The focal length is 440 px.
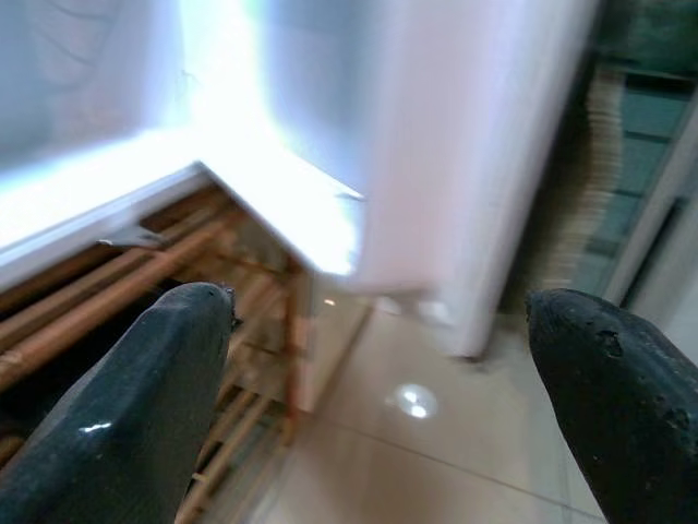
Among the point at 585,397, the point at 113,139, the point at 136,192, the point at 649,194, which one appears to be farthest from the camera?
the point at 649,194

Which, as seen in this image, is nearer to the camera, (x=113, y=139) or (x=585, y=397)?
(x=585, y=397)

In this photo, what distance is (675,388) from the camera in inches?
2.43

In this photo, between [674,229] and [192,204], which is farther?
[674,229]

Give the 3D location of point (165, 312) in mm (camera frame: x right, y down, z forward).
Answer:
(-31, 10, 75)

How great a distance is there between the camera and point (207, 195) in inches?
19.33

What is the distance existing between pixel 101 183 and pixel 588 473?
437mm

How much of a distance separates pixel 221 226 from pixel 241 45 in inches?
7.49

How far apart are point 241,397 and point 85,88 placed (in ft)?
1.660

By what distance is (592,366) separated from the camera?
76 millimetres

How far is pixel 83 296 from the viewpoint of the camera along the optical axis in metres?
0.343

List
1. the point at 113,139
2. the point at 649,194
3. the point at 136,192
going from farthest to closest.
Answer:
the point at 649,194 → the point at 113,139 → the point at 136,192

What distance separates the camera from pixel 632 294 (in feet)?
3.866

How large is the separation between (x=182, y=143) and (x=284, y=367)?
0.451 meters

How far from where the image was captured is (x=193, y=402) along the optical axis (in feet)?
0.252

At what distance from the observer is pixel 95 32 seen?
51.8 centimetres

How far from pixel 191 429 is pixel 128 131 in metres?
0.550

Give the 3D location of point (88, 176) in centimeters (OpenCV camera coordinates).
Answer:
(-24.8, -7.4, 42.3)

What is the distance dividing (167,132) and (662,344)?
1.844 feet

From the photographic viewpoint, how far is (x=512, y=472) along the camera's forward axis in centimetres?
89.0

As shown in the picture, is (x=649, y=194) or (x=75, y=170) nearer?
(x=75, y=170)

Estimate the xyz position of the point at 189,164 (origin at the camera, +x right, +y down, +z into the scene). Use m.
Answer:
(-0.170, -0.097, 0.477)

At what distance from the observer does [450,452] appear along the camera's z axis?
3.015 ft
